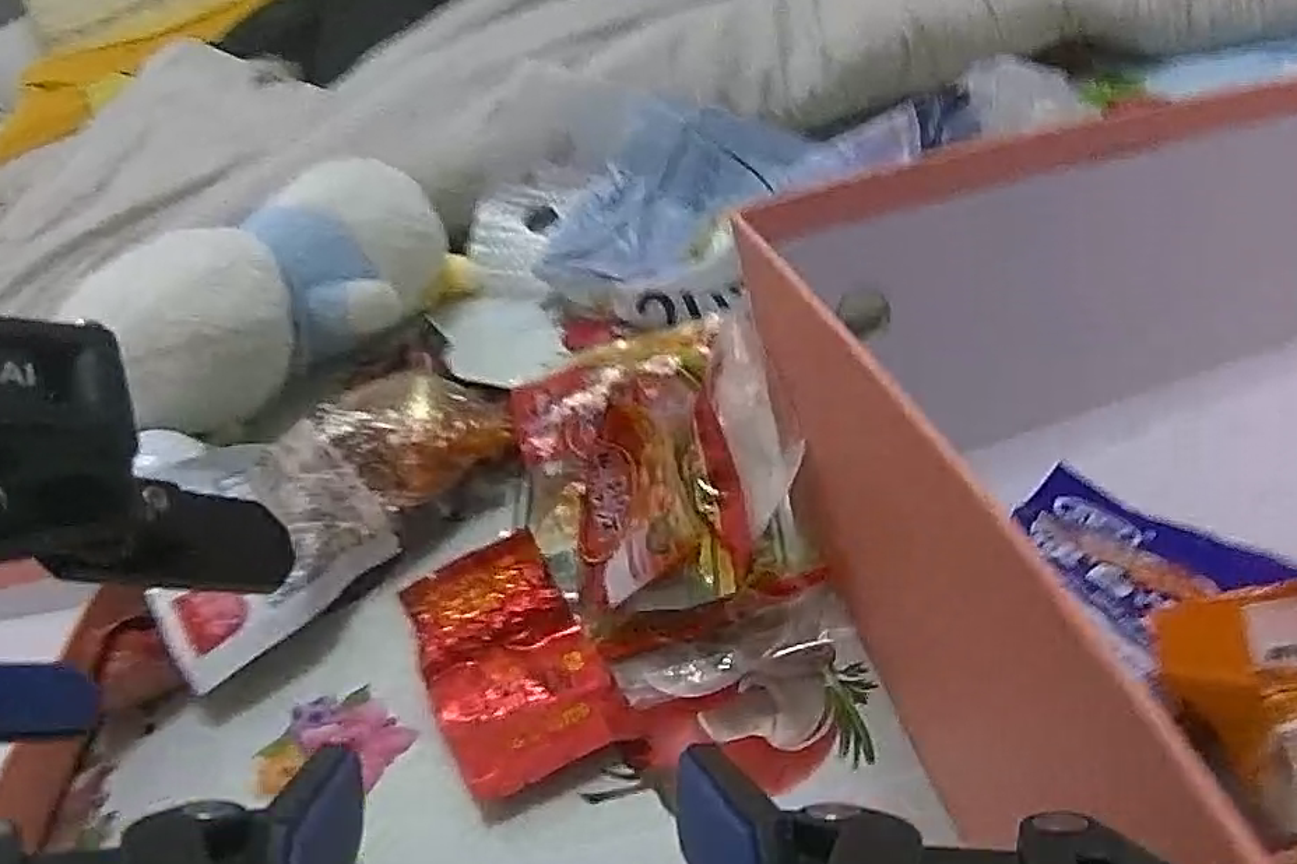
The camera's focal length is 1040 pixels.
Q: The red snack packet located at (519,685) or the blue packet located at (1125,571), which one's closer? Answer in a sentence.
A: Checking the blue packet located at (1125,571) against the red snack packet located at (519,685), the one with less depth is the blue packet.
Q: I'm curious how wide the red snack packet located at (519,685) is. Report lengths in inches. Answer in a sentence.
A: The true width of the red snack packet located at (519,685) is 2.2 inches.
